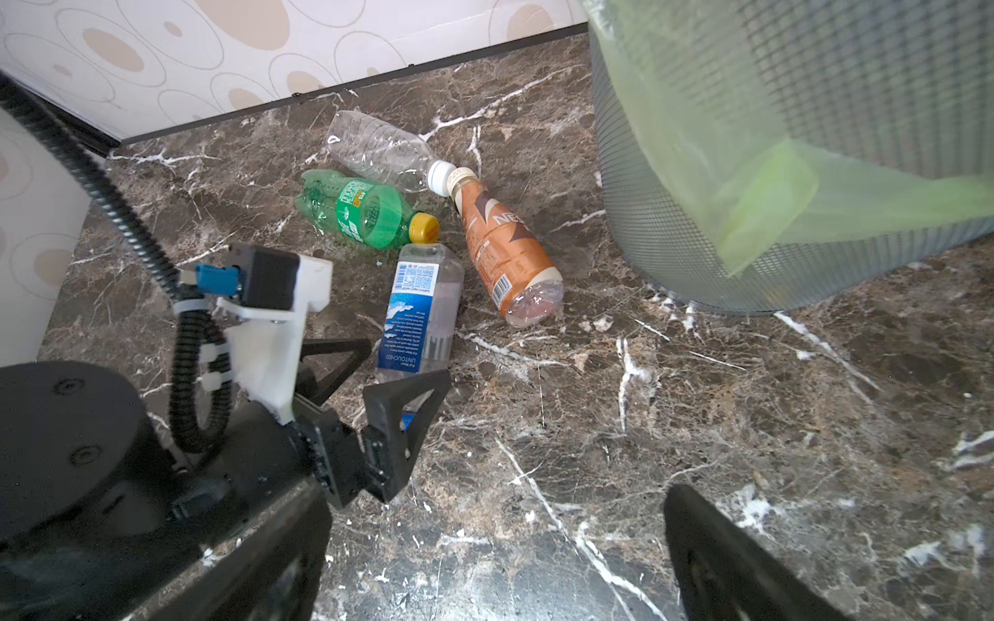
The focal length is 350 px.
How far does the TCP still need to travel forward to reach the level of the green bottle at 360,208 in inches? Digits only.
10.9
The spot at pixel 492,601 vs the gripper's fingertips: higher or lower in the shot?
lower
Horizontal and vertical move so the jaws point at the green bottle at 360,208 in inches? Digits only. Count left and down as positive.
5.0, -0.7
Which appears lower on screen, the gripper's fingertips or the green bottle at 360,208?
the gripper's fingertips
